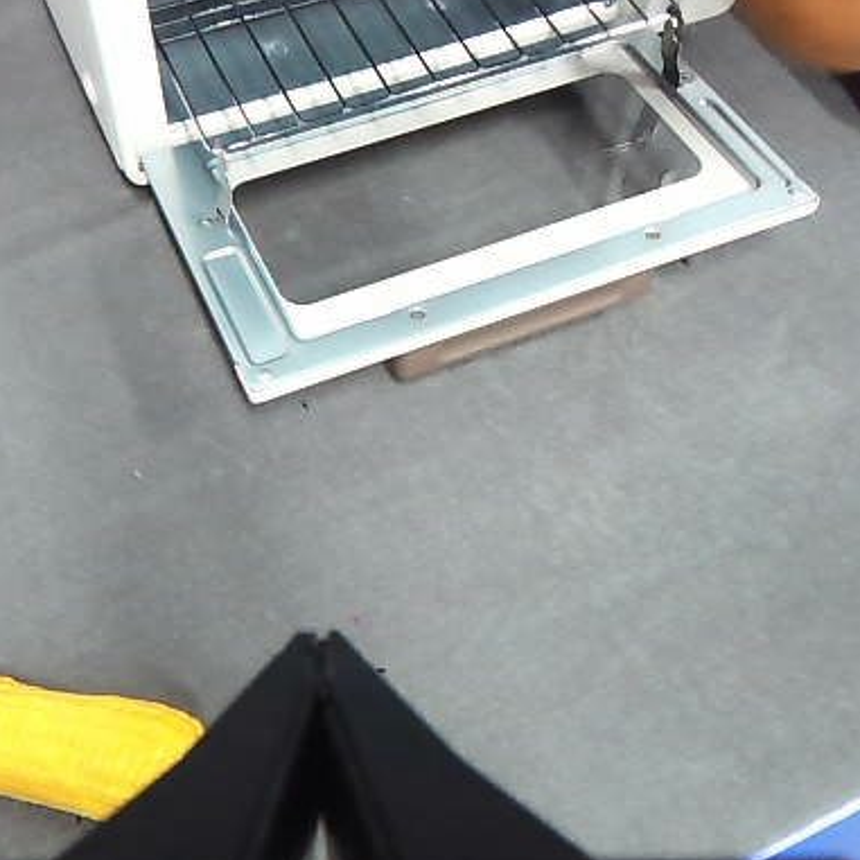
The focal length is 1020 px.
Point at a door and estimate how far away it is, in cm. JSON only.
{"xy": [481, 222], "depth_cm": 54.6}
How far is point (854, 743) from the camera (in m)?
0.409
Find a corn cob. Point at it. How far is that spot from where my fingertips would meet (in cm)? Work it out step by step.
Where the fingertips would meet: at (325, 706), depth ≈ 12.3 cm
Corn cob: at (32, 741), depth ≈ 37.2 cm
Ahead = object depth - fingertip depth = 37.2 - 12.3 = 24.9 cm
Right of the fingertips ≈ -10.4 cm
Down from the fingertips ≈ 7.2 cm
Total distance = √(ahead² + right² + down²) = √(24.9² + (-10.4)² + 7.2²) = 27.9 cm
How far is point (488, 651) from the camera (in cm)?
42.9
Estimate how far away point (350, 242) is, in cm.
54.1
